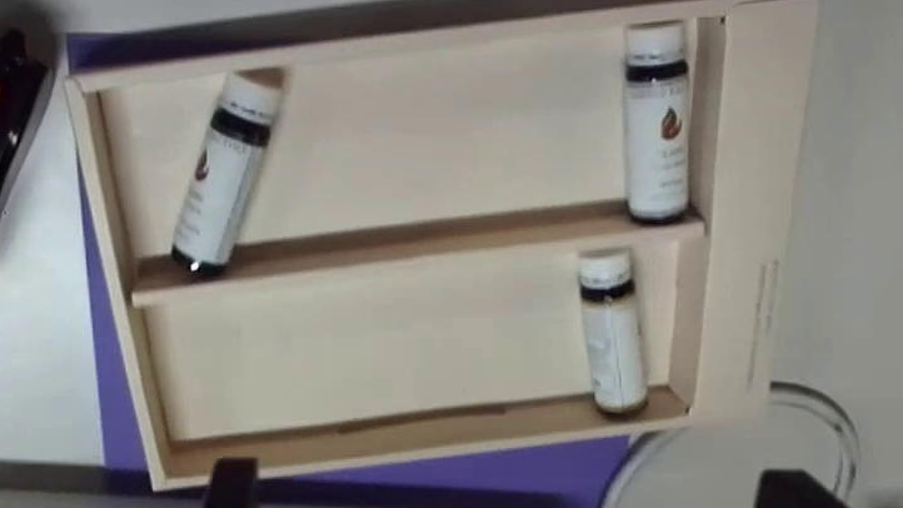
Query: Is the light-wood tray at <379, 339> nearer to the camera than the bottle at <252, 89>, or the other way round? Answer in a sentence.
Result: Between the bottle at <252, 89> and the light-wood tray at <379, 339>, the one closer to the camera is the bottle.
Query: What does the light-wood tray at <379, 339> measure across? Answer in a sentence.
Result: The light-wood tray at <379, 339> is roughly 190 millimetres across.
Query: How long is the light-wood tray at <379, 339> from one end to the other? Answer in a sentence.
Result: The object referred to as the light-wood tray at <379, 339> is roughly 285 millimetres long.
